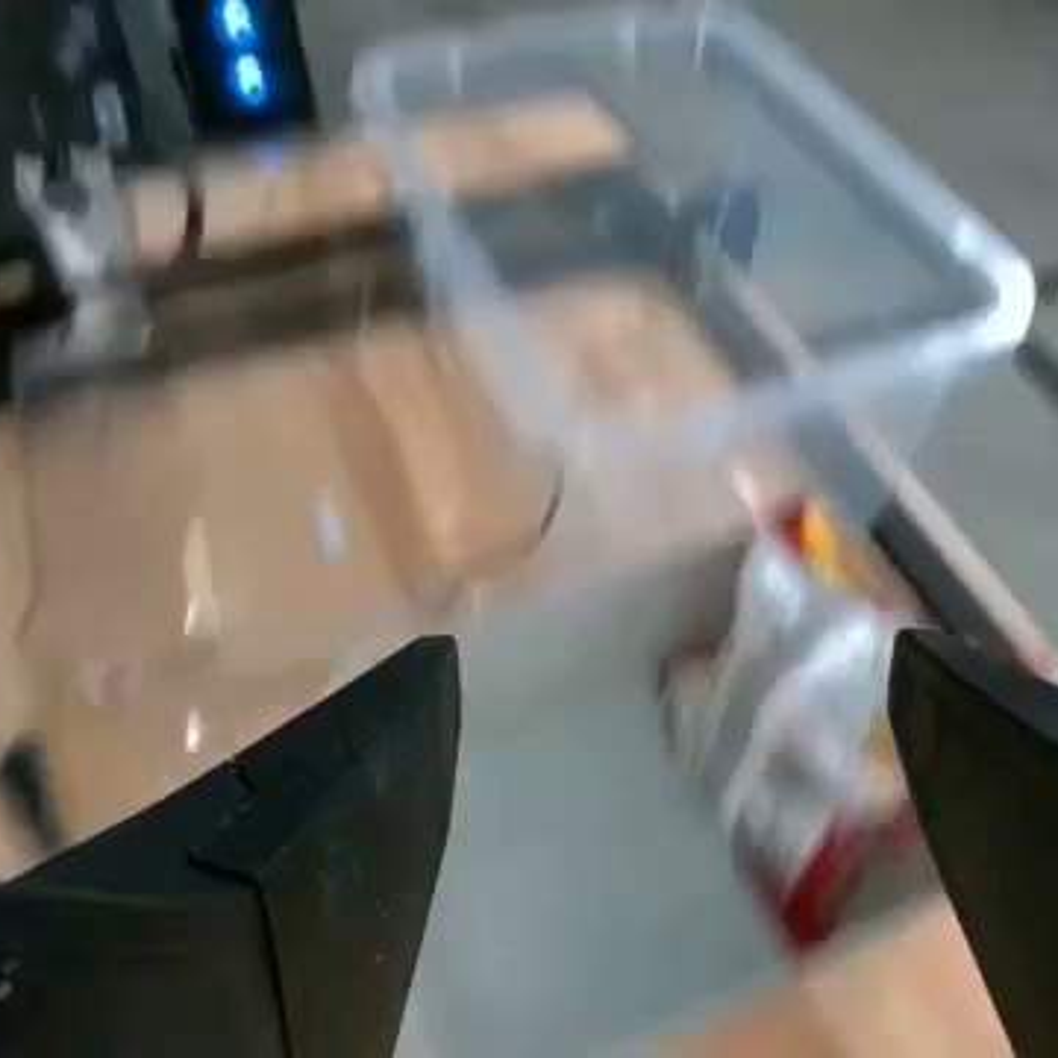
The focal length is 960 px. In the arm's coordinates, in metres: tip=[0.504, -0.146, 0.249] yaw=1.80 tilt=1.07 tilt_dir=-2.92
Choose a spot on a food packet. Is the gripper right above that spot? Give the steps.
Food packet: pixel (803, 733)
Where the gripper would land: below the picture
Offset right in the picture ≈ 0.048 m
Offset up in the picture ≈ 0.080 m
Picture right, in the arm's axes = (cos(yaw), sin(yaw)) = (cos(1.80), sin(1.80)) = (-0.227, 0.974)
Picture up, in the arm's axes = (-sin(yaw), cos(yaw)) = (-0.974, -0.227)
Move = offset right * picture right + offset up * picture up = 0.048 * (-0.227, 0.974) + 0.080 * (-0.974, -0.227) = (-0.089, 0.029) m
New position = tip + move = (0.504, -0.146) + (-0.089, 0.029) = (0.415, -0.117) m
Length of the move = sqrt((-0.089)^2 + 0.029^2) = 0.094 m
Lined up (within 0.02 m)? 0.094 >= 0.02, so no
